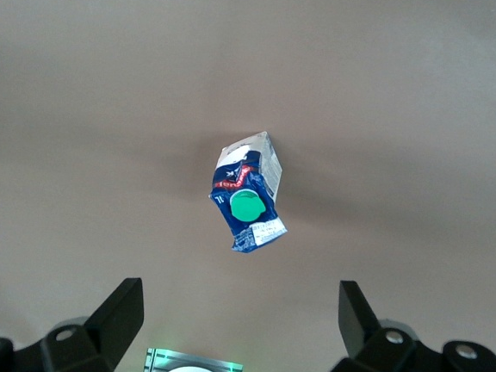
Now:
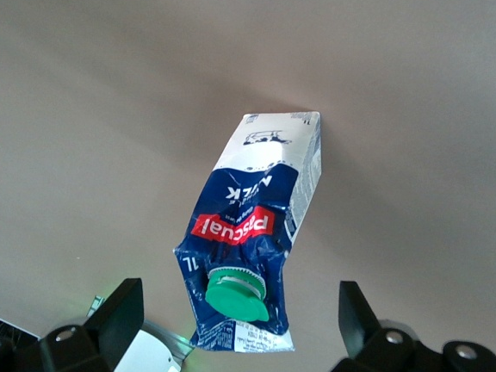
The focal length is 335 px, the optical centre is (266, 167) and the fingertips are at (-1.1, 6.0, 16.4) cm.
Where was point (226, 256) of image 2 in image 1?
[235, 190]
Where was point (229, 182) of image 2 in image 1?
[226, 170]
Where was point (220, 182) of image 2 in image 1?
[221, 171]
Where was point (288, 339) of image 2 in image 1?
[281, 222]
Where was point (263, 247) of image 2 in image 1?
[251, 176]
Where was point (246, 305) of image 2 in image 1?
[252, 204]
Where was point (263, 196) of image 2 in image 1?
[245, 163]
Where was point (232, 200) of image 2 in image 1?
[230, 175]
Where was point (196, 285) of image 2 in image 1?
[225, 209]
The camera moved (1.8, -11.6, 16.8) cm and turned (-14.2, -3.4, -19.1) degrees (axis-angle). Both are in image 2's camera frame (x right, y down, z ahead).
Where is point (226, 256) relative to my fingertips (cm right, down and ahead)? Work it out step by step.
Match in image 1: (235, 190)
Lens distortion: small
With the camera's turn undone = (235, 190) rotated by (14.2, 3.4, 19.1) degrees = (262, 100)
Parallax in y = 100 - 256 = -156 px
Pixels from centre = 100 - 167 = -67 px
Depth = (focal length · move down - pixels from centre · move ahead) / parallax = (335 · (-11.6) - (-67) · 16.8) / (-156) = (-3886 - (-1125.6)) / (-156) = -2760.4 / (-156) = 17.7 cm
Right of the camera = (x - centre x) · depth / focal length = (226 - 266) · 17.7 / 335 = -2.1 cm
Down from the camera = (y - centre y) · depth / focal length = (256 - 167) · 17.7 / 335 = 4.7 cm
Offset = (right, down, depth) - fingertips = (-2.1, 4.7, 17.7) - (-1.1, 6.0, 16.4) = (-1.0, -1.3, 1.3) cm
Between the fingers? maybe
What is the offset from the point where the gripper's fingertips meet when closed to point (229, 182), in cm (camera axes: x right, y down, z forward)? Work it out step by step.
Match in image 1: (226, 170)
Lens distortion: small
With the camera's turn undone = (226, 170) rotated by (14.2, 3.4, 19.1) degrees = (260, 77)
Parallax in y = 77 - 182 = -105 px
Pixels from centre = 77 - 167 = -90 px
Depth = (focal length · move down - pixels from centre · move ahead) / parallax = (335 · (-11.6) - (-90) · 16.8) / (-105) = (-3886 - (-1512)) / (-105) = -2374 / (-105) = 22.6 cm
Right of the camera = (x - centre x) · depth / focal length = (229 - 266) · 22.6 / 335 = -2.5 cm
Down from the camera = (y - centre y) · depth / focal length = (182 - 167) · 22.6 / 335 = 1.0 cm
Offset = (right, down, depth) - fingertips = (-2.5, 1.0, 22.6) - (-1.1, 6.0, 16.4) = (-1.4, -5.0, 6.2) cm
Between the fingers? no
